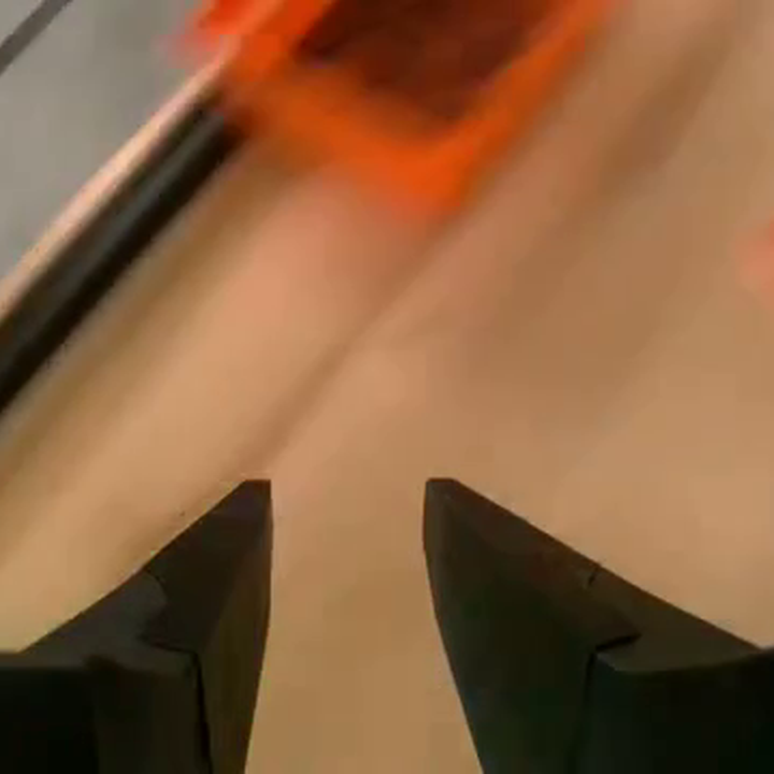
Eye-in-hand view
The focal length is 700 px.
distance, fingertips to the orange basket at pixel 396,84: 21.4cm
